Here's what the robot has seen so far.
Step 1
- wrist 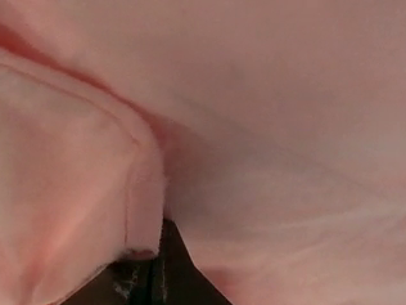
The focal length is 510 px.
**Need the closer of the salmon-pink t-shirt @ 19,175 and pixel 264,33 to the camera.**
pixel 264,33

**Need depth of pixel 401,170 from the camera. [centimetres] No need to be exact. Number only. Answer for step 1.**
13

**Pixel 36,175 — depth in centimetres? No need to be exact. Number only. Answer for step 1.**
13

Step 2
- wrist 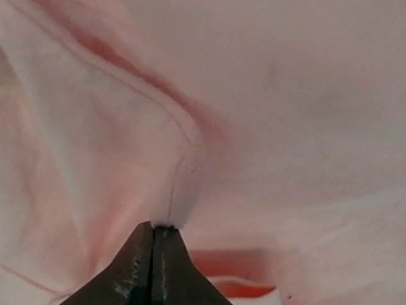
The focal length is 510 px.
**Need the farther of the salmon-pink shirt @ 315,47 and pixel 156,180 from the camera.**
pixel 156,180

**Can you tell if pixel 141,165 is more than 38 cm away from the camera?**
No.

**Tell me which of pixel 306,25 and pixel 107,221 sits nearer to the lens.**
pixel 306,25

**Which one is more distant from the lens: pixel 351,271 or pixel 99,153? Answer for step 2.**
pixel 351,271

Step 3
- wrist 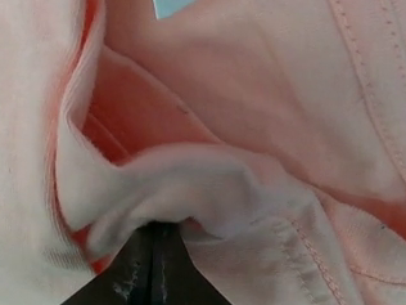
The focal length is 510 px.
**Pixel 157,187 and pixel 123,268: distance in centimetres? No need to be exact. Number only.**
2

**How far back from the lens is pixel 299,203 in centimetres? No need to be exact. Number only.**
13

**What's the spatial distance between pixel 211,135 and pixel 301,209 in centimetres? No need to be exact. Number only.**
3

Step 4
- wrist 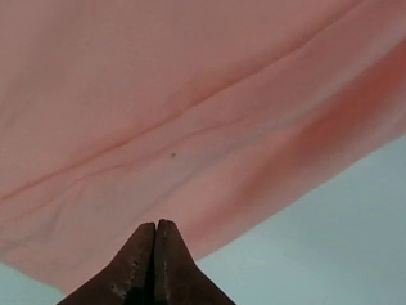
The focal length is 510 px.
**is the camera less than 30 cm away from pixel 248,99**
Yes.

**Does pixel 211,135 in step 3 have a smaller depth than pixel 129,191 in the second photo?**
Yes.

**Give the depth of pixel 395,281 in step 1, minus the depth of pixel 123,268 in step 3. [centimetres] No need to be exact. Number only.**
6

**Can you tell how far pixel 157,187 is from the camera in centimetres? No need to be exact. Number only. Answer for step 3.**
12

